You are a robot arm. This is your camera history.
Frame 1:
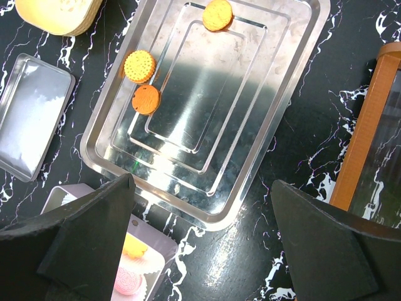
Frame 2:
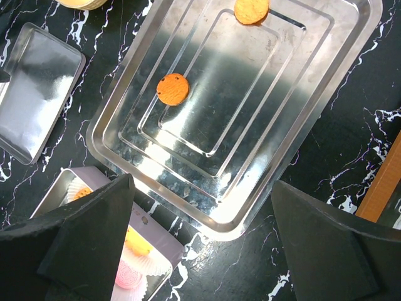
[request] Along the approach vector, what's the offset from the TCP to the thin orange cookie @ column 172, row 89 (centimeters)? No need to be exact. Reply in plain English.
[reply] Roughly 19 centimeters.
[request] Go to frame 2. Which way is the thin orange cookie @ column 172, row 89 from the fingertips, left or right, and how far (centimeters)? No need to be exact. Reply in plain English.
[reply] Maybe 4 centimeters to the left.
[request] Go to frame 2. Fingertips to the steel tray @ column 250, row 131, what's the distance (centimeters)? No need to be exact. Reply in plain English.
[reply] Roughly 18 centimeters.
